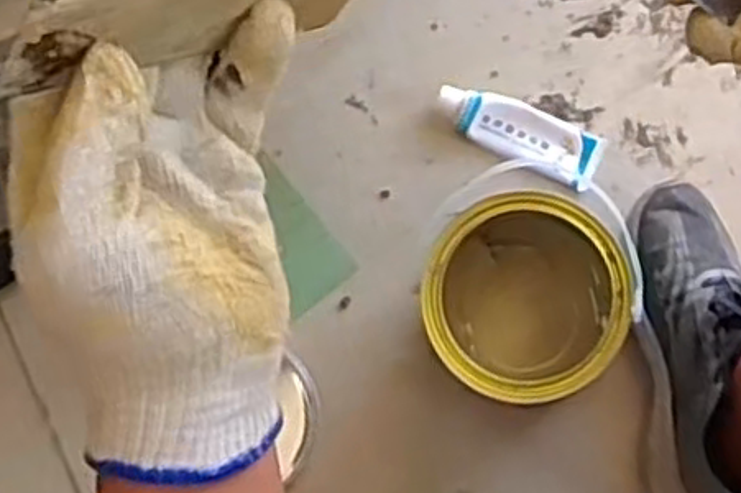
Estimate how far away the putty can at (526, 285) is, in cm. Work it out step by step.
Opposite edges: (418, 300), (634, 300)
True span: about 17.3 cm
Apparent span = 634 - 418 = 216 px
Focal length: about 1020 px
Depth = focal length * true span / apparent span = 1020 * 17.3 / 216 = 81.7 cm
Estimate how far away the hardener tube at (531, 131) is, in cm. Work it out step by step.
Opposite edges: (438, 95), (598, 165)
True span: about 15.9 cm
Apparent span = sqrt((598 - 438)^2 + (165 - 95)^2) = 175 px
Depth = focal length * true span / apparent span = 1020 * 15.9 / 175 = 92.7 cm
